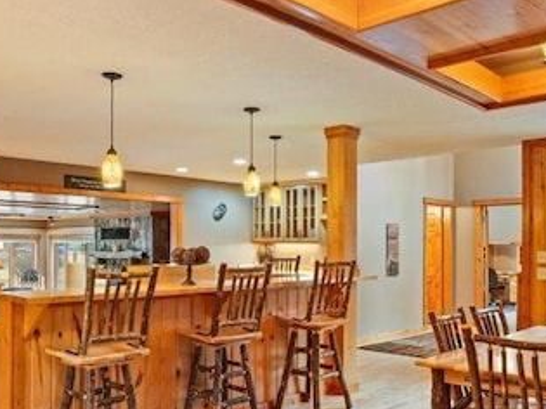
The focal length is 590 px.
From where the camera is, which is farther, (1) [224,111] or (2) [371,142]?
(2) [371,142]

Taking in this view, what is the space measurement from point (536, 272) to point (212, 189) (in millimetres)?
4744

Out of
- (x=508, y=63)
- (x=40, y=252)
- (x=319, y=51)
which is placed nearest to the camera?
(x=319, y=51)

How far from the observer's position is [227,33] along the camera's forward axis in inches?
112

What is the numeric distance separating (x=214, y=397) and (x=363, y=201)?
4.61 metres

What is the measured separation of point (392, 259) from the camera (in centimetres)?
812

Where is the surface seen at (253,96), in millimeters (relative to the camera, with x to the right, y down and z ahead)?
(-123, -709, 3961)

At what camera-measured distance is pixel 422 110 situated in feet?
14.1

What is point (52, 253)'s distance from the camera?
1179 centimetres

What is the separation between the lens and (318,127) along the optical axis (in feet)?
16.2

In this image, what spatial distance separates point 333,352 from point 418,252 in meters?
4.42

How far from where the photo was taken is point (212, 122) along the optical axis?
480cm

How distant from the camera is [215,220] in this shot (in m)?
8.74

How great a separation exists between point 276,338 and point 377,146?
7.56ft

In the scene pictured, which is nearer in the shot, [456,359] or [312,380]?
[456,359]

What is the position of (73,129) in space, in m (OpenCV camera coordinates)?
(-1.70, -0.63, 5.12)

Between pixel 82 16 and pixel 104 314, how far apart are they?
5.12 feet

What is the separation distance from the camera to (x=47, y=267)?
1183 centimetres

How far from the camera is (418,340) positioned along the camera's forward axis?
7774mm

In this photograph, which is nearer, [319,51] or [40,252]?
[319,51]

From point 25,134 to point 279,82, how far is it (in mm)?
2858

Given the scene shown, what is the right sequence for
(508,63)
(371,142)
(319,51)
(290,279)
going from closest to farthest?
(319,51) → (508,63) → (290,279) → (371,142)

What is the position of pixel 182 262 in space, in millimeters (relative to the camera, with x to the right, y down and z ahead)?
(-643, 424, 4197)
